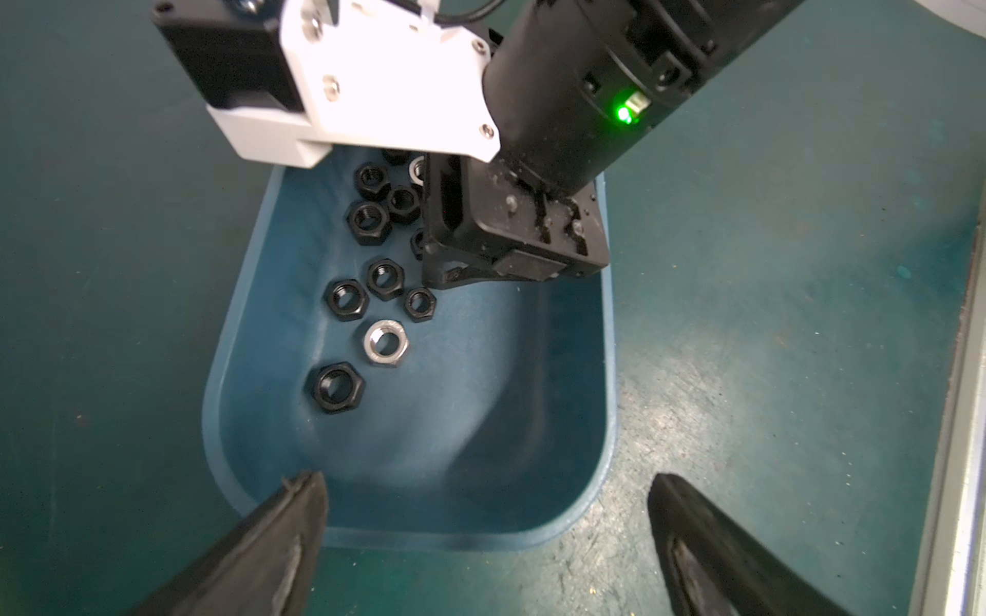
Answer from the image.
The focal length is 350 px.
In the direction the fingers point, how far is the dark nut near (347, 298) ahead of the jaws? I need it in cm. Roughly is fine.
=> About 12 cm, forward only.
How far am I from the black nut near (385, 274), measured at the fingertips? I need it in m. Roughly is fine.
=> 0.15 m, roughly.
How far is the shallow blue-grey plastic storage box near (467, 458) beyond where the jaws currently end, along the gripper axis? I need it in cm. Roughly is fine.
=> Roughly 7 cm ahead of the tips.
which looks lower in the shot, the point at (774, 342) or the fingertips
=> The fingertips are lower in the shot.
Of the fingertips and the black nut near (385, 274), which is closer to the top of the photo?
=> The black nut near (385, 274) is closer to the top edge than the fingertips.
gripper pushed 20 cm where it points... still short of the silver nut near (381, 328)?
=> No
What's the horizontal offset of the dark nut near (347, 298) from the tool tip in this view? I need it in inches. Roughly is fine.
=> It's 3 in to the left.
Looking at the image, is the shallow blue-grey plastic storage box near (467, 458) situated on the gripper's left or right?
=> Left, as far as I can tell.
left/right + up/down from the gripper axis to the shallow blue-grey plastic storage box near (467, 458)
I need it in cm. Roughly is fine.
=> The gripper should go 1 cm to the left and 7 cm down.
